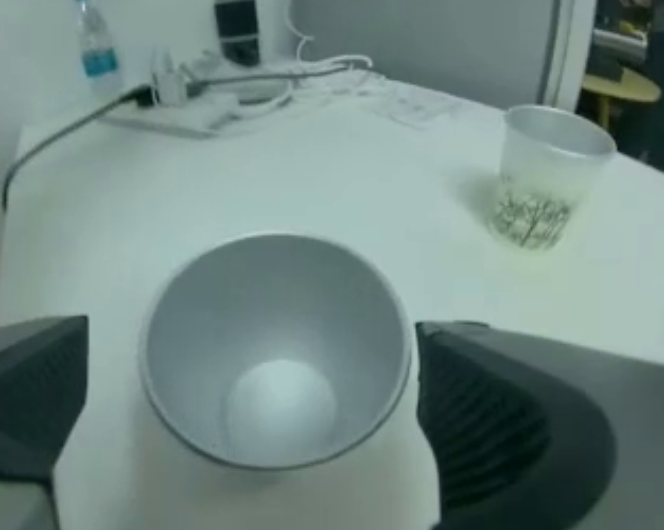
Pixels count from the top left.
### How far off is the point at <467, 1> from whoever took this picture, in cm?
about 41.2 cm

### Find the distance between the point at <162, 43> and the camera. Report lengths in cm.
about 48.0 cm

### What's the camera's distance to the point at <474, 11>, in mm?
about 420 mm

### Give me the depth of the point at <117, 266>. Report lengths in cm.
about 21.4 cm

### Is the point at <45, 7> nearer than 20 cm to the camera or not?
no

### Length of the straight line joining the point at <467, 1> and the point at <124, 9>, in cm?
about 63.6 cm

